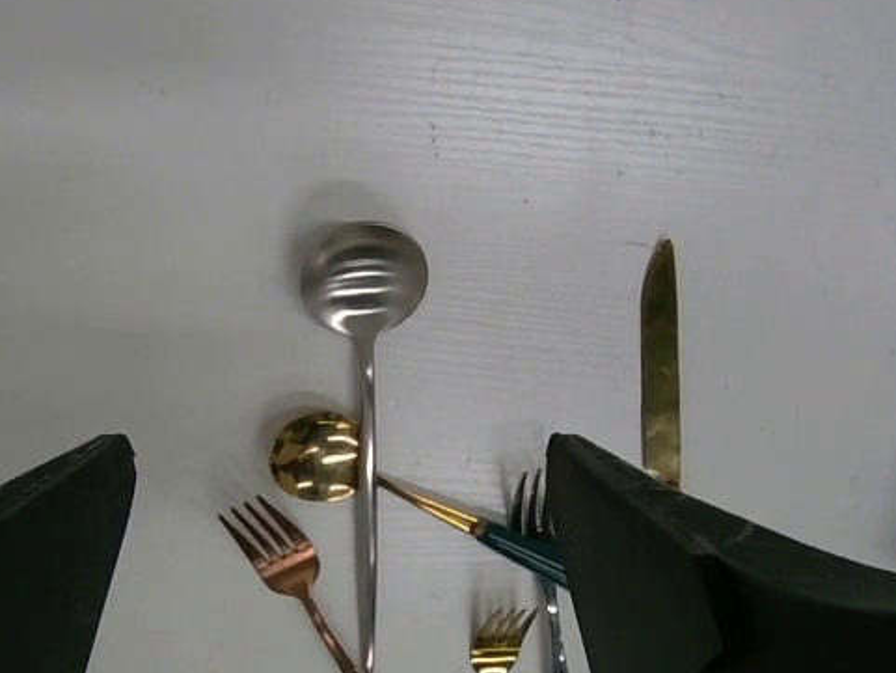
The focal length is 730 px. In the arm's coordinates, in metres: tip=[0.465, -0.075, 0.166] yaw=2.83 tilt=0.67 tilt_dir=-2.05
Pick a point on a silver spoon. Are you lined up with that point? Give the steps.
Silver spoon: pixel (362, 276)
Going straight down, the gripper lands at: (298, 325)
Offset right in the picture ~ 0.022 m
Offset up in the picture ~ 0.022 m
Picture right, in the arm's axes = (cos(yaw), sin(yaw)) = (cos(2.83), sin(2.83)) = (-0.952, 0.307)
Picture up, in the arm's axes = (-sin(yaw), cos(yaw)) = (-0.307, -0.952)
Move = offset right * picture right + offset up * picture up = 0.022 * (-0.952, 0.307) + 0.022 * (-0.307, -0.952) = (-0.028, -0.014) m
Target = tip + move = (0.465, -0.075) + (-0.028, -0.014) = (0.437, -0.089) m
Length of the move = sqrt((-0.028)**2 + (-0.014)**2) = 0.031 m
Lined up (within 0.02 m)? 0.031 >= 0.02, so no
